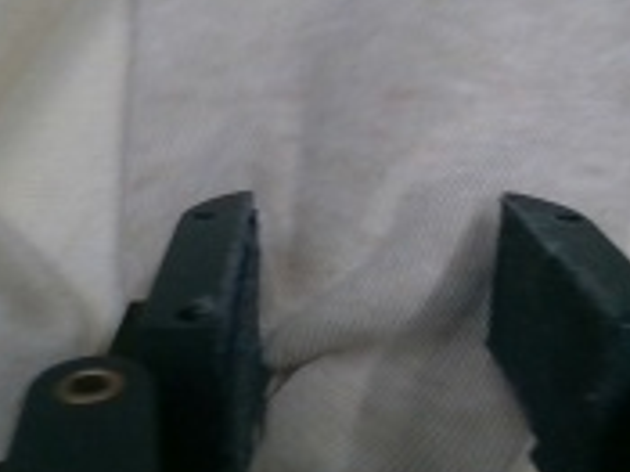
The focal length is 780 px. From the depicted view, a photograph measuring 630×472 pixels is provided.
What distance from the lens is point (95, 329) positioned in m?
0.117

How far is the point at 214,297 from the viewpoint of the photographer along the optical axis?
0.244ft

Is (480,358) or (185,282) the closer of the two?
(185,282)

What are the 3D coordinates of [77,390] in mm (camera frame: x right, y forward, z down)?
(-20, 67, 13)

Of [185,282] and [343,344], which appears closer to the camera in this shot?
[185,282]

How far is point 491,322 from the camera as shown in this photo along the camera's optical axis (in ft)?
0.320

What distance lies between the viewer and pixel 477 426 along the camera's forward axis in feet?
0.309

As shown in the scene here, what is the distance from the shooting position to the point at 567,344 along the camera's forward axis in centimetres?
7.8

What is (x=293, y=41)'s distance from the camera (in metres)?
0.119

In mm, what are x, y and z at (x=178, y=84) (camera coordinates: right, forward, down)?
(-21, 118, -23)

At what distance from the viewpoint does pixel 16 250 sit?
12.3 centimetres

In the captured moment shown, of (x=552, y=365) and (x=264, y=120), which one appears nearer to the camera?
(x=552, y=365)

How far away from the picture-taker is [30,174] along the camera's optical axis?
12.7 cm

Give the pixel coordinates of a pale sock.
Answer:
[394, 102]

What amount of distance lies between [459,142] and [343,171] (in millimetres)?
16

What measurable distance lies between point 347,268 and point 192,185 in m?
0.025

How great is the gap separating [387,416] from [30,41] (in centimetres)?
9.0

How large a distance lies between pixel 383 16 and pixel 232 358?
0.213 ft
